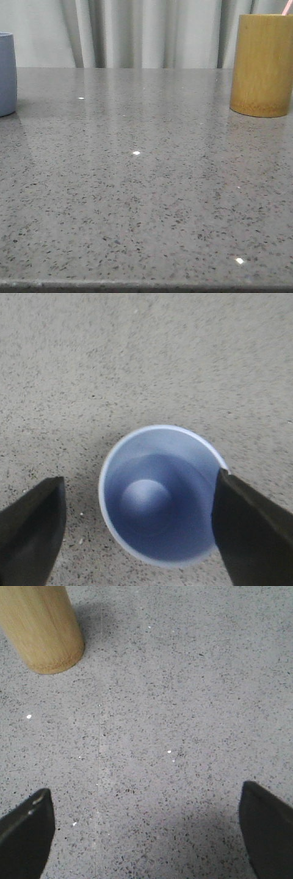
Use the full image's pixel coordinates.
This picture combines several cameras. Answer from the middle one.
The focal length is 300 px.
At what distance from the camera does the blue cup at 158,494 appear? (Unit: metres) Depth: 0.280 metres.
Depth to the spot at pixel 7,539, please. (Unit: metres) Depth: 0.072 metres.
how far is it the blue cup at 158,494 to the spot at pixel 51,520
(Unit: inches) It comes to 7.5 inches.
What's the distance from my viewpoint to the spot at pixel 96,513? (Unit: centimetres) The spot at pixel 96,513 sits about 26.9 centimetres away.
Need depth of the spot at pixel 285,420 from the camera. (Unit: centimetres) Close to 32.3 centimetres.
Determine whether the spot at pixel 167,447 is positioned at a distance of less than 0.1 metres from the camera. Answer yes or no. No
